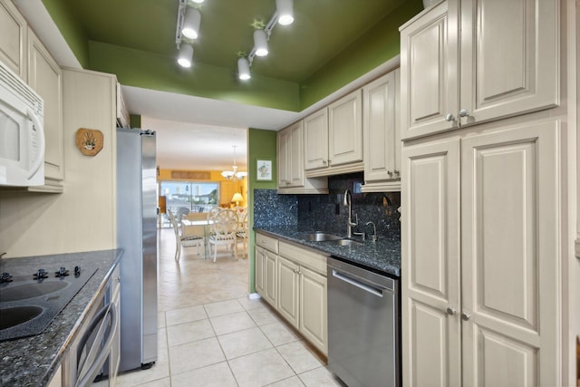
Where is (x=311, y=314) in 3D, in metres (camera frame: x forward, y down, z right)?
(2.21, 1.00, 0.17)

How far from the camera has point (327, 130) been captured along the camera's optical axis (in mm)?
2549

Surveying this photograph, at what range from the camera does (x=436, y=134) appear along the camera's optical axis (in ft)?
4.11

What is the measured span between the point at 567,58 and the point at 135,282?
258 cm

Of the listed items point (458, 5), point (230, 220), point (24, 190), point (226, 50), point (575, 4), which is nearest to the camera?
point (575, 4)

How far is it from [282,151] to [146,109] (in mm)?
1557

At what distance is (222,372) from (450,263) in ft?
5.80

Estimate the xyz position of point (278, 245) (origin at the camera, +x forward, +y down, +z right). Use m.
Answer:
(2.77, 0.53, -0.12)

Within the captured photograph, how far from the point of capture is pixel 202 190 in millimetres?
11797

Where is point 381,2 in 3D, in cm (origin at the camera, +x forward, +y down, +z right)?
(167, -119, 57)

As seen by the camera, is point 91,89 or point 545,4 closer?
point 545,4

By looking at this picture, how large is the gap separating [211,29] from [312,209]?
2.19m

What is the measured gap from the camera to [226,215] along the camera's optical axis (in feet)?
17.6

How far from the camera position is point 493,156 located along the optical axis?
103cm

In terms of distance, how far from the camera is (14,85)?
1.01 meters

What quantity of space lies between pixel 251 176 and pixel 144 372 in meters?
2.18

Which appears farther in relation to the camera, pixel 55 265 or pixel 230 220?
pixel 230 220

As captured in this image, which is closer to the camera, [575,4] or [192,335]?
[575,4]

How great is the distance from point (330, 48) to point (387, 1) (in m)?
0.59

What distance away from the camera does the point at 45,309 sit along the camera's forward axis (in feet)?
3.33

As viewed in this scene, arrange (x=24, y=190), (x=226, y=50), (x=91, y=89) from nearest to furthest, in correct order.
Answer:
1. (x=24, y=190)
2. (x=91, y=89)
3. (x=226, y=50)

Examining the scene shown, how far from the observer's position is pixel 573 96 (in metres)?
0.86

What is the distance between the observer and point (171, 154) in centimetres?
720
